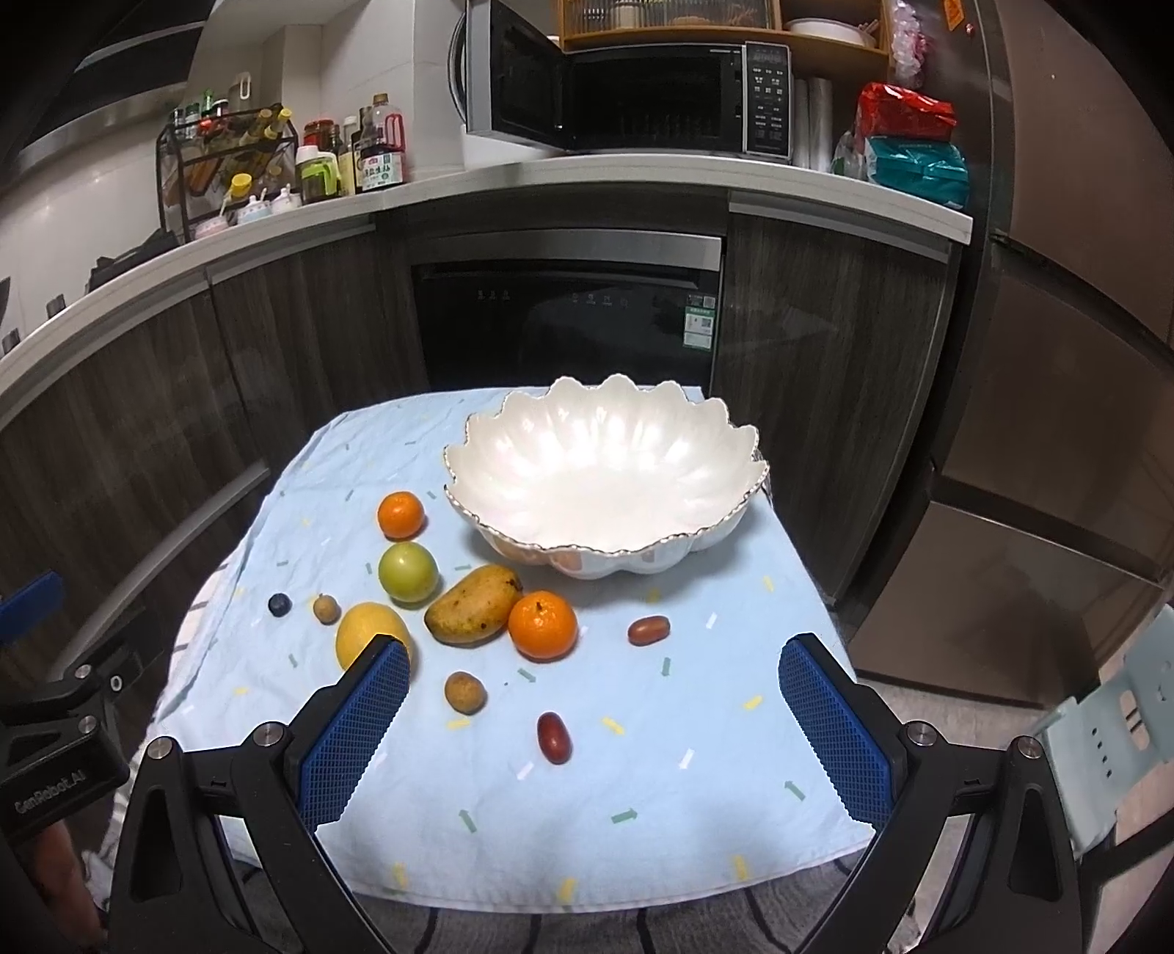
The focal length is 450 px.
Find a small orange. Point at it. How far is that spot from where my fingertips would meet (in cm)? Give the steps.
Where the fingertips would meet: at (597, 630), depth: about 12.9 cm
Small orange: at (544, 627), depth: about 28.7 cm
Ahead = object depth - fingertip depth = 28.7 - 12.9 = 15.8 cm
Right of the fingertips: about -3.4 cm
Down from the fingertips: about 4.3 cm
Distance = sqrt(ahead^2 + right^2 + down^2) = sqrt(15.8^2 + (-3.4)^2 + 4.3^2) = 16.7 cm
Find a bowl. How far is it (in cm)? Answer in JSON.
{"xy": [605, 478], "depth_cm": 45.8}
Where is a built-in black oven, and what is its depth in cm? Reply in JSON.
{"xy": [532, 306], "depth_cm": 70.6}
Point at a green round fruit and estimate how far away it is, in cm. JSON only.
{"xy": [409, 574], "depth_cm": 32.0}
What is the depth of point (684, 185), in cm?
49.2
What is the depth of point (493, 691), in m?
0.279
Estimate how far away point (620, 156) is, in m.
0.473
